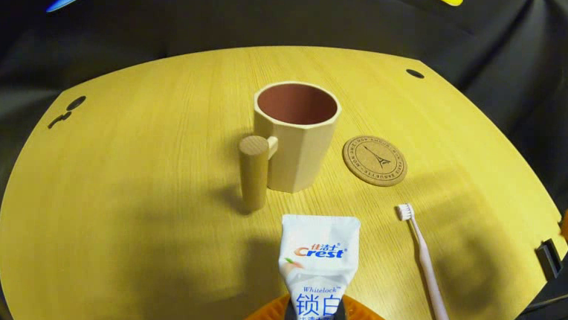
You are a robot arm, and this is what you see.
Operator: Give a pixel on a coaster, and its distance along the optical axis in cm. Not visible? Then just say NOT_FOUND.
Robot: (373, 161), 28.9 cm
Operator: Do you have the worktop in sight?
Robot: yes
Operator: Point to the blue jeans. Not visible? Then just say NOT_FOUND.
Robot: NOT_FOUND
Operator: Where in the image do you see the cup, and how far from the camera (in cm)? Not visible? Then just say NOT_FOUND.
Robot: (295, 135), 17.5 cm
